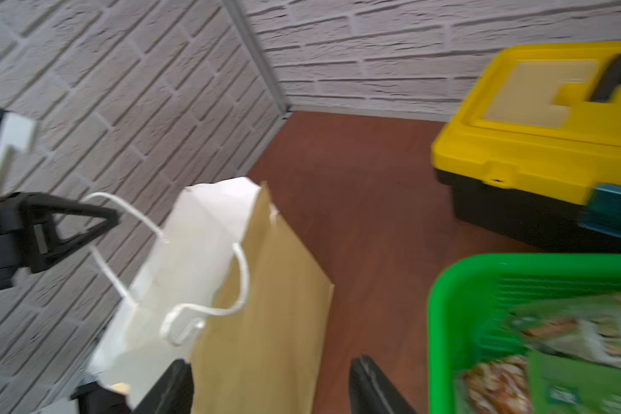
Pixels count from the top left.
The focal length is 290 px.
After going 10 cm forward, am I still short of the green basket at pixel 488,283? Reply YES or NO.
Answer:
YES
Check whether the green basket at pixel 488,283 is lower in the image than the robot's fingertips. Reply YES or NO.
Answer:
NO
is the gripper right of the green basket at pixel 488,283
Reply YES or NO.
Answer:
NO
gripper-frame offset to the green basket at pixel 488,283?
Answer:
right: 22.1 cm, down: 10.6 cm, forward: 17.5 cm
